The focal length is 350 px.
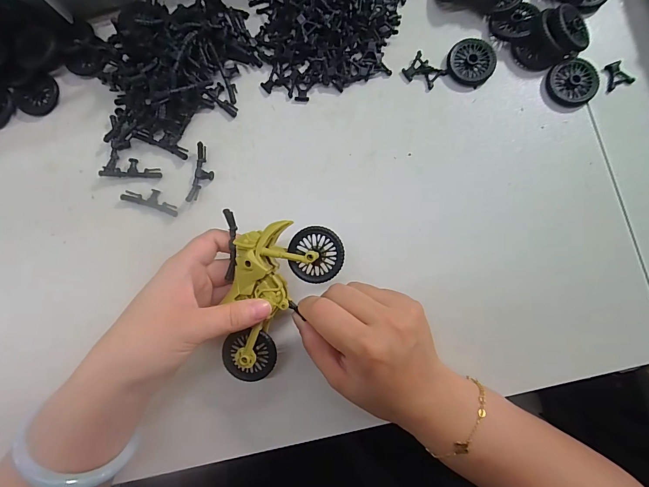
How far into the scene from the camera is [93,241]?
0.288m

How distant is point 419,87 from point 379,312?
193mm

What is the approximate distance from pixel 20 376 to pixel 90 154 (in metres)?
0.190

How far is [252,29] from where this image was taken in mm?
293

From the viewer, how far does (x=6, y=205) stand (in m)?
0.292

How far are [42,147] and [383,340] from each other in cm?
32.3

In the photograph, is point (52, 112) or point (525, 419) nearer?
point (525, 419)

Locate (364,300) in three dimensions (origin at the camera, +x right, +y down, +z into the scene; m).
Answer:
(0.024, 0.034, 0.207)

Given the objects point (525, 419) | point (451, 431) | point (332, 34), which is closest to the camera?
point (451, 431)

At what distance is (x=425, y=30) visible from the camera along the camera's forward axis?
286mm

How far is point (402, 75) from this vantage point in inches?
11.19

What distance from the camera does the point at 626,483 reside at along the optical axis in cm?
23.0

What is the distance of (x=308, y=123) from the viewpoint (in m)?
0.287

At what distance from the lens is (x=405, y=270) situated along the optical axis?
281mm

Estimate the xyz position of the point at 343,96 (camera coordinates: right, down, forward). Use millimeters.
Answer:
(16, -122, 287)

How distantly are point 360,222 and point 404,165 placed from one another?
2.26 inches

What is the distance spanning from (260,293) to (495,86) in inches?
9.68

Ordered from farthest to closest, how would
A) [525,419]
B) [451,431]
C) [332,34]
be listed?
[332,34] > [525,419] > [451,431]

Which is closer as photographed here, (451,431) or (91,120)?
(451,431)

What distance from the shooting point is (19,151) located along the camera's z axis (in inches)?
11.69

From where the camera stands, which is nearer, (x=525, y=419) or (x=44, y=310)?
(x=525, y=419)

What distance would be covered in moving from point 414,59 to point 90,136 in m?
0.279

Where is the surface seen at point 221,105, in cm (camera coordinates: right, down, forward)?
(-8.6, -11.5, 28.9)
